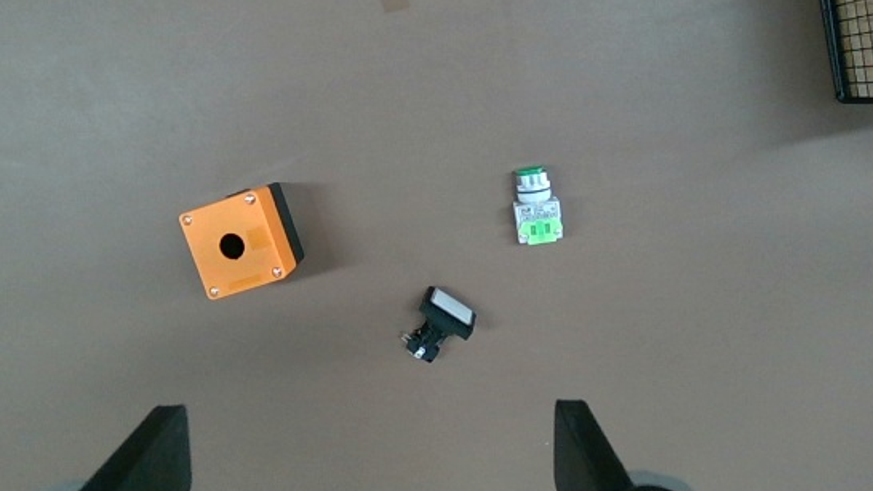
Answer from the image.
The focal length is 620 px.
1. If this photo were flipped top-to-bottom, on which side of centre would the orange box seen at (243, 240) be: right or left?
left
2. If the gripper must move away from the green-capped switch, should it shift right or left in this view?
left
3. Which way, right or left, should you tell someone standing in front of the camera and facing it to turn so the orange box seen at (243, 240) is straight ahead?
right
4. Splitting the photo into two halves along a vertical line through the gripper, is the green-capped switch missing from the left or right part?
left
